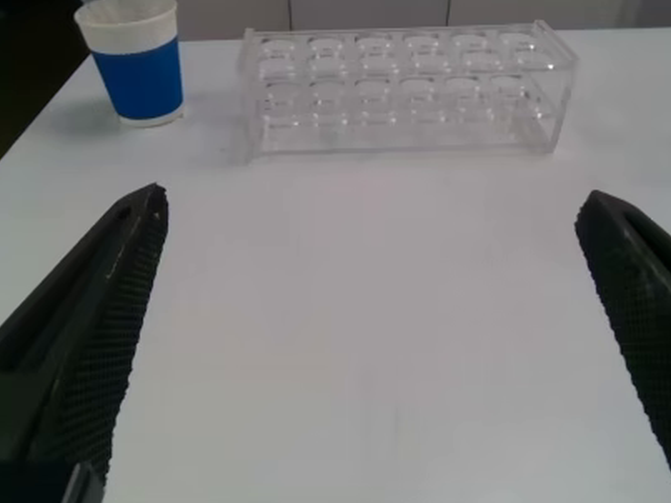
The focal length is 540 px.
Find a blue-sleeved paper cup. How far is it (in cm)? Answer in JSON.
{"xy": [134, 45], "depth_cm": 40.9}
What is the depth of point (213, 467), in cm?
23.6
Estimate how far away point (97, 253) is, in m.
0.10
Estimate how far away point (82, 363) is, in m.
0.08
